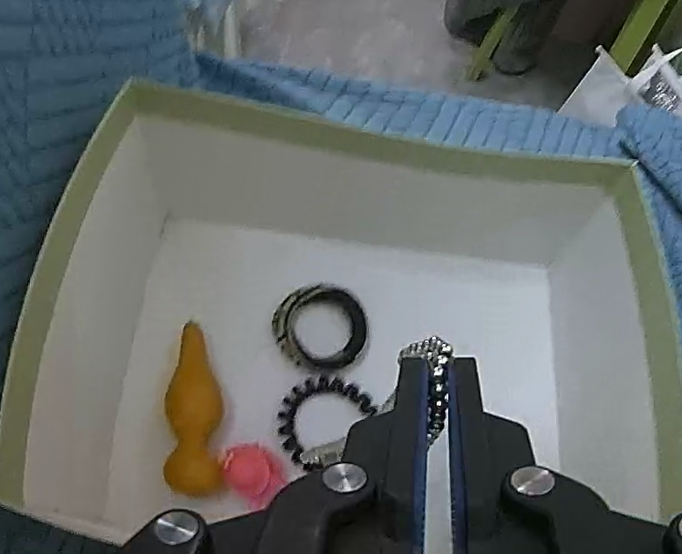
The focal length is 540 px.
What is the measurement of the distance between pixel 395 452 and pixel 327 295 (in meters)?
0.20

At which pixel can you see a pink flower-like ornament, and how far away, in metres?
(253, 469), 0.233 metres

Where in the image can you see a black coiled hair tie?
(326, 419)

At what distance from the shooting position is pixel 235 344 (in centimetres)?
27.9

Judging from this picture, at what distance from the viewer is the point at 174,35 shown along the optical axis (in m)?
0.31

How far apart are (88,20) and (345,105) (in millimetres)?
201

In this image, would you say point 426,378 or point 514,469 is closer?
point 514,469

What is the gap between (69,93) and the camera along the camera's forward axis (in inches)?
7.94

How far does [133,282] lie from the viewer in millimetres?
269

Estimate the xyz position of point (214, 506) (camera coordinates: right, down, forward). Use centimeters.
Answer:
(-6.2, 10.8, 23.6)

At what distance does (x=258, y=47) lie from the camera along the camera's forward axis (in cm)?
97.7

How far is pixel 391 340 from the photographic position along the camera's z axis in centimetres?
29.1

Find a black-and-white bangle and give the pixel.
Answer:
[318, 327]

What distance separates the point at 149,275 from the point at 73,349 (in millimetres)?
92

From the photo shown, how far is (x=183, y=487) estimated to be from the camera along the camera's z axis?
0.23 m

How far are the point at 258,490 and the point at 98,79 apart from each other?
0.20m

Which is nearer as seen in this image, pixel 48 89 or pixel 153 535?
pixel 153 535

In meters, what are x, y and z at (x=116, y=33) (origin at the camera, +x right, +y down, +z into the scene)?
(-0.116, -0.116, 0.233)

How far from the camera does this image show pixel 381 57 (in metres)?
1.00

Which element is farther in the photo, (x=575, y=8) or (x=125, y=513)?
(x=575, y=8)
